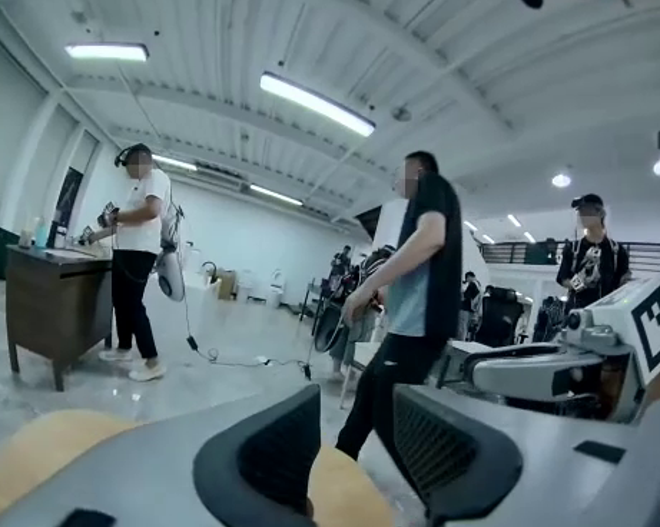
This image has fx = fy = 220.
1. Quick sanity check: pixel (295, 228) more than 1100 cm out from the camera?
no
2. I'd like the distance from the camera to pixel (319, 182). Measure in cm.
approximately 394 cm
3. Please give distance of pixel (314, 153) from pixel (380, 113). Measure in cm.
approximately 151 cm
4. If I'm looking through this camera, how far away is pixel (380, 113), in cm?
approximately 212 cm
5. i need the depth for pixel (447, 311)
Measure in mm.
approximately 706 mm
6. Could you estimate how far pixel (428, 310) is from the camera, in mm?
approximately 722 mm
